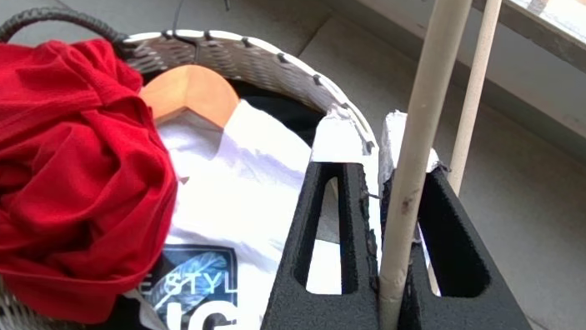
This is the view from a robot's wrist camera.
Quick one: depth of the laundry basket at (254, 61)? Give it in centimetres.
52 centimetres
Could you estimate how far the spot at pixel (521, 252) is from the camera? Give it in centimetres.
76 centimetres
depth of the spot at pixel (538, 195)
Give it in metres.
0.77 metres
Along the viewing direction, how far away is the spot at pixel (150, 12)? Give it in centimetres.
91 centimetres
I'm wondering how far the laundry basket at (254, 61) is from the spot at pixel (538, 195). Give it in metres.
0.49 metres
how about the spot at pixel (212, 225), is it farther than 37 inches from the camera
no
